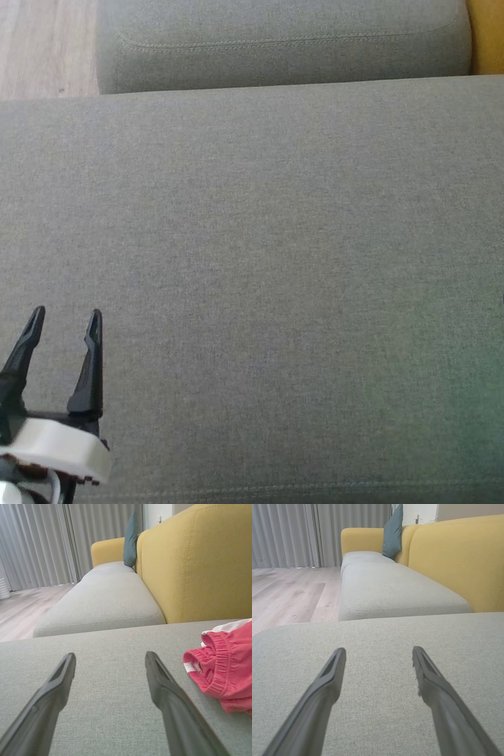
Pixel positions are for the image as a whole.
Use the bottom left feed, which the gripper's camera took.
How much extra depth does the spot at (240, 647) have over the spot at (55, 690)? No need to be exact. Answer: 0.15 metres
Does the gathered waistband @ (214, 658) appear deeper in the image than the spot at (69, 557)? Yes or no? Answer: no
Is the spot at (116, 700) more distant from the camera than 0.1 metres? Yes or no? Answer: yes
Camera-wise, the spot at (112, 669) or the spot at (13, 574), which is closer? Answer: the spot at (112, 669)
If you stretched a string from the gathered waistband @ (214, 658) straight to the spot at (55, 690), how long would it be? No need to be exact. Answer: 0.22 metres
Estimate how far from the lens the spot at (19, 541) is. No need to be exact. Answer: 3.38 metres
Determine the distance from the spot at (69, 557) to the spot at (116, 700). No need to be exact. Answer: 3.81 metres
